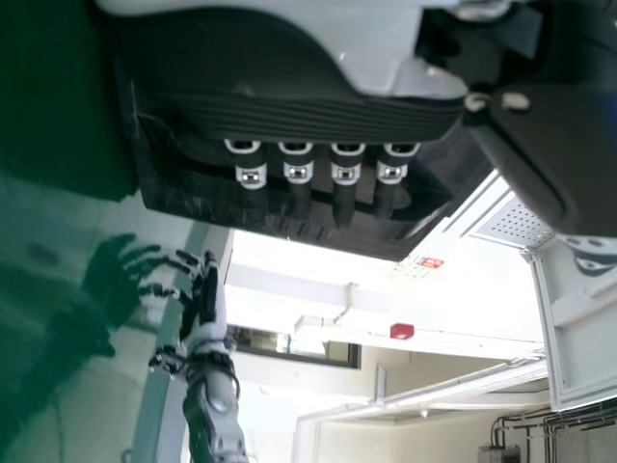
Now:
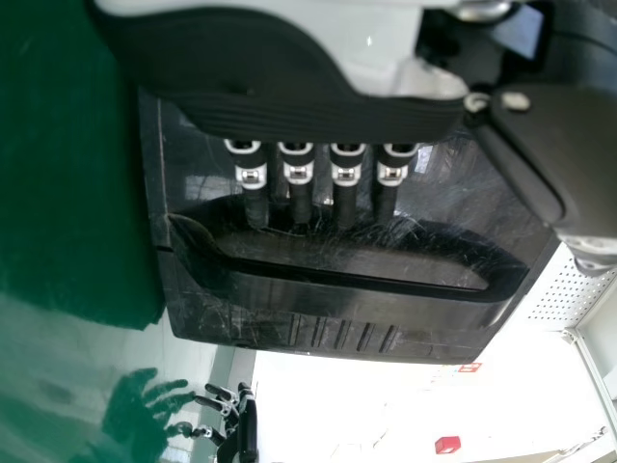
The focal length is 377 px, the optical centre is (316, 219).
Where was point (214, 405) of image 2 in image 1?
[183, 269]
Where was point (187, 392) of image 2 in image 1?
[159, 256]
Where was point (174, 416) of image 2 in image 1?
[147, 277]
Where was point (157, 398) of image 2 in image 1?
[132, 261]
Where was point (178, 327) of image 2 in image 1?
[149, 201]
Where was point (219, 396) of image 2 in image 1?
[189, 262]
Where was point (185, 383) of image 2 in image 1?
[158, 248]
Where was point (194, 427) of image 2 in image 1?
[164, 288]
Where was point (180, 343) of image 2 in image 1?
[152, 215]
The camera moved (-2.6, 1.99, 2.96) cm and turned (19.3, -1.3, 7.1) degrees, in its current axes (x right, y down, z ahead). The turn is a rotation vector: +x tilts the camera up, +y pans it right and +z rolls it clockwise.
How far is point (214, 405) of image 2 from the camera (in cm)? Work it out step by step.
In image 1: (183, 269)
Lens distortion: too large to triangulate
Depth ≈ 39.9 cm
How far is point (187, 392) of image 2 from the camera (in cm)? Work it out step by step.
In image 1: (159, 256)
Lens distortion: too large to triangulate
Depth ≈ 35.2 cm
